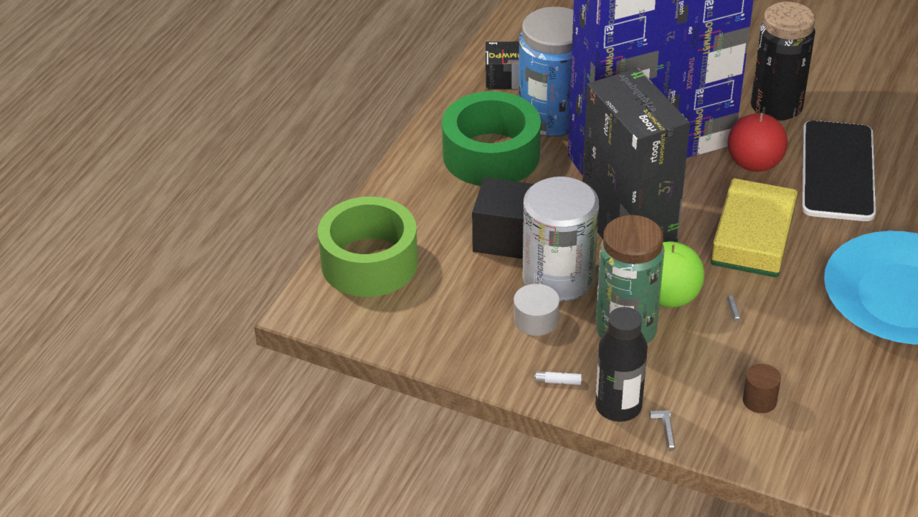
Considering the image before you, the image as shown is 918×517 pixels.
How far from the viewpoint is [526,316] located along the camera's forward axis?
158.9 centimetres

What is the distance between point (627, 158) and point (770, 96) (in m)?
0.311

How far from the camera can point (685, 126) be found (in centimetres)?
157.0

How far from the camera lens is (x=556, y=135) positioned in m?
1.824

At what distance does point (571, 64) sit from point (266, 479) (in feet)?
3.332

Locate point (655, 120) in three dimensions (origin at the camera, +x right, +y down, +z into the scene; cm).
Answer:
(19.2, -13.4, 157.2)

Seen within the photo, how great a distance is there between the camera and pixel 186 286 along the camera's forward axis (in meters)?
2.819

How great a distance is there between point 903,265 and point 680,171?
0.259 metres

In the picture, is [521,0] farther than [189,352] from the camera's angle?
No

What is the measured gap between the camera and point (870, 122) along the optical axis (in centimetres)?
184.2

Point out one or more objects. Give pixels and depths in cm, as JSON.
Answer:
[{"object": "sponge", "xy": [754, 227], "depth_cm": 166.7}, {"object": "jar", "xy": [630, 271], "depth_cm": 151.0}]

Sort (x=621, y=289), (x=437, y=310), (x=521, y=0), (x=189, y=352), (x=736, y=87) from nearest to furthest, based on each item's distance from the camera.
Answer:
(x=621, y=289)
(x=437, y=310)
(x=736, y=87)
(x=521, y=0)
(x=189, y=352)

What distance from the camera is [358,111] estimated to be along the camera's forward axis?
3171 mm

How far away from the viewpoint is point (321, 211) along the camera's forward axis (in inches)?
116.42

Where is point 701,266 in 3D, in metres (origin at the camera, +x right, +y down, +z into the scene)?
(0.240, 0.008, 1.604)

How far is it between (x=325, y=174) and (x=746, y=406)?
63.82 inches

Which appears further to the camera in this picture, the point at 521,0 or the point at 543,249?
the point at 521,0

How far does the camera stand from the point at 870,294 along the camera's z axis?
64.31 inches
